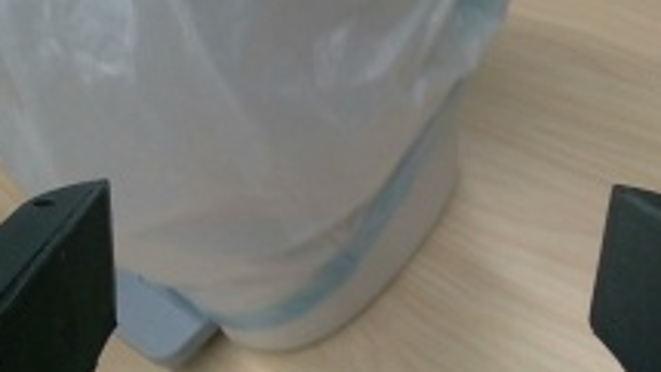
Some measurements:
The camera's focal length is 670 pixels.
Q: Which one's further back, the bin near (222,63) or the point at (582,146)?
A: The point at (582,146)
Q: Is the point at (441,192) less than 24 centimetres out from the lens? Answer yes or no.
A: No
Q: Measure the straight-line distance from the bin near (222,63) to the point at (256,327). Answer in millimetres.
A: 158 millimetres
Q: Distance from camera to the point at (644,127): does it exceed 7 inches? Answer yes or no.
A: Yes
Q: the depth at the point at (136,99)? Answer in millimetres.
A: 176 millimetres
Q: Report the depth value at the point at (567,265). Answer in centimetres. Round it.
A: 34 centimetres
